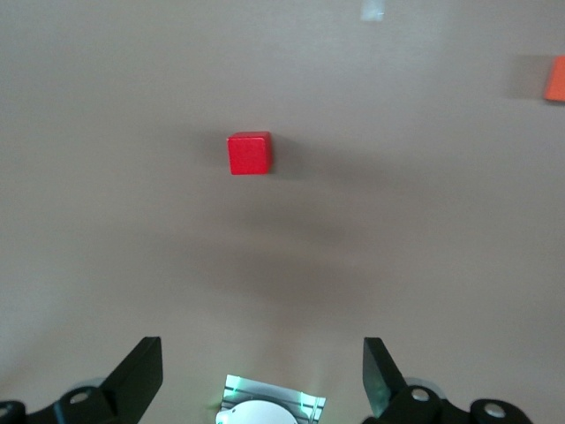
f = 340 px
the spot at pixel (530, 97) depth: 42 centimeters
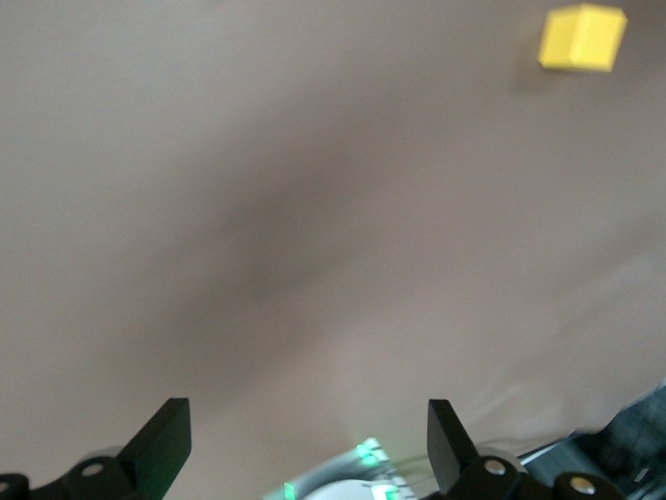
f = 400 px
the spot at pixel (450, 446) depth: 12 centimeters
